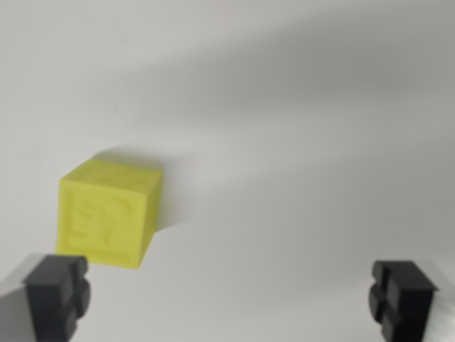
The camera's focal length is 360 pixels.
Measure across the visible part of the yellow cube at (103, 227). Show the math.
Real span ≈ 7.1 cm
Endpoints: (98, 263), (114, 164)
Span in pixels = √((114 − 98)² + (263 − 164)²) = 100 px
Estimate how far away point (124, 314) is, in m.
0.305
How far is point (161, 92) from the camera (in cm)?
25.8
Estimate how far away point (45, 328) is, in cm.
8.9
